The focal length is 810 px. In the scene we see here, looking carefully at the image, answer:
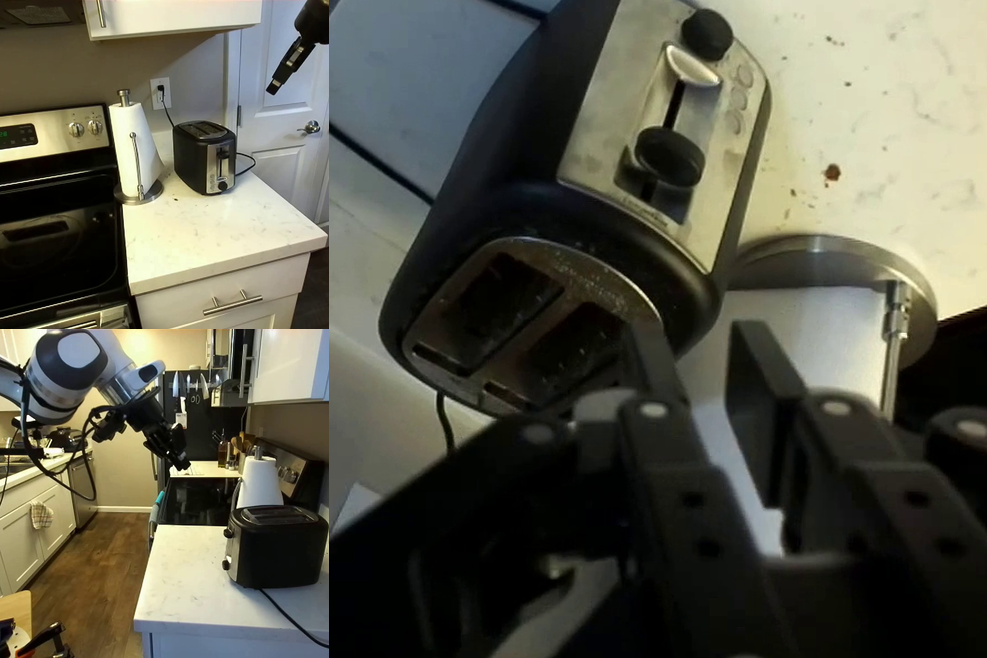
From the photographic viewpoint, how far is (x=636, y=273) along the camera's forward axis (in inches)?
15.63

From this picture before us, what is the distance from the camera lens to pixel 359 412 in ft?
2.229

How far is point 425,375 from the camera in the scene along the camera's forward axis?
526 millimetres

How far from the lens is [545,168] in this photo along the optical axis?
0.380 metres

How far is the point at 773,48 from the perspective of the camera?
0.489 m

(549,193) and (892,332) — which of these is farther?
(892,332)

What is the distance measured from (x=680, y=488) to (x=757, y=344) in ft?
0.210

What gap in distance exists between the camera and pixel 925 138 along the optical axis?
518 millimetres

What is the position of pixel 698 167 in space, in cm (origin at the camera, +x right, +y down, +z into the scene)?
(1.8, -7.8, 39.6)

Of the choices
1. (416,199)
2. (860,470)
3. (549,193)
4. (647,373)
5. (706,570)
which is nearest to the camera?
(706,570)

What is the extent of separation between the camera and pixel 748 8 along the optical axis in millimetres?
472

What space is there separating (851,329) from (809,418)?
48.5cm

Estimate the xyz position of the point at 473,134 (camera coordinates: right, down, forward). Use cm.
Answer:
(-11.6, -12.3, 49.9)

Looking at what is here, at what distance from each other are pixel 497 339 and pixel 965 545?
420mm

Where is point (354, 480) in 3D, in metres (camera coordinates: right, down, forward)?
(-0.256, 0.128, 0.663)

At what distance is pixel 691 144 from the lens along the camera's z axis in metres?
0.397

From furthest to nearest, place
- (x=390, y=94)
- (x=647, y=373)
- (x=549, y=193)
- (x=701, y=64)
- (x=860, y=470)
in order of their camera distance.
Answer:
(x=390, y=94) > (x=701, y=64) > (x=549, y=193) > (x=647, y=373) > (x=860, y=470)

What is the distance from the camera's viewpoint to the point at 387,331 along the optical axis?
1.615 feet

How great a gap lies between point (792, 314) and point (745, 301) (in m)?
0.038

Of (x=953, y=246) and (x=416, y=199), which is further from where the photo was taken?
(x=416, y=199)

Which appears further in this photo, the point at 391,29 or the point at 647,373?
the point at 391,29

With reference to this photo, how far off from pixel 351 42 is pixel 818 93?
12.56 inches

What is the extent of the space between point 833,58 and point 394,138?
32.9 centimetres
